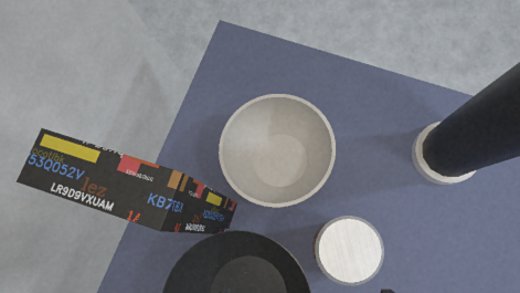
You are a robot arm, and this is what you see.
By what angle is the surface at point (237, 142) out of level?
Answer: 62 degrees.
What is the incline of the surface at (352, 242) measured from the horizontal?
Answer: 0 degrees.
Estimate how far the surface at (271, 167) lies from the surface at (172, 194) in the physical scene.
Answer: 23.1 cm.
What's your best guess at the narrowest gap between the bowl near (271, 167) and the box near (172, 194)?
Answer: 1.3 cm.
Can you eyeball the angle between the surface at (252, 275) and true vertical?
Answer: 90 degrees.
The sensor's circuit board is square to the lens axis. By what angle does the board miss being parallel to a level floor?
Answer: 18 degrees.
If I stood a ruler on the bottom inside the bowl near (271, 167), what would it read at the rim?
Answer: 6.2 cm.
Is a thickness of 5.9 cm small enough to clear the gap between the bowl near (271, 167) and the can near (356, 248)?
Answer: No.
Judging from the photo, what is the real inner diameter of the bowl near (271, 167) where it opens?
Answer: 14.2 cm.
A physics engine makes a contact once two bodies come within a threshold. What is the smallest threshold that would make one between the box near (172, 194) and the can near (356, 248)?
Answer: 12.1 cm.
